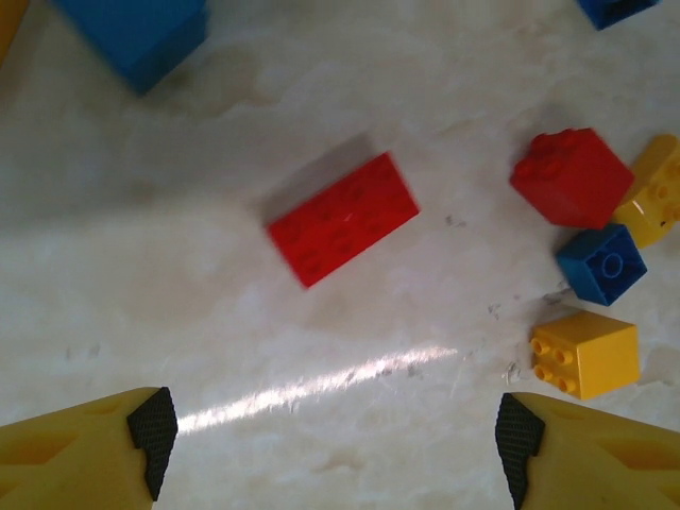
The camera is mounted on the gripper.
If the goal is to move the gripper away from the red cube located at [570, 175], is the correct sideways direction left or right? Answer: left
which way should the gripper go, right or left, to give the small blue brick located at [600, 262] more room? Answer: left
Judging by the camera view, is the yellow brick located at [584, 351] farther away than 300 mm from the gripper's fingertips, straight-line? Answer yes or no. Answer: No
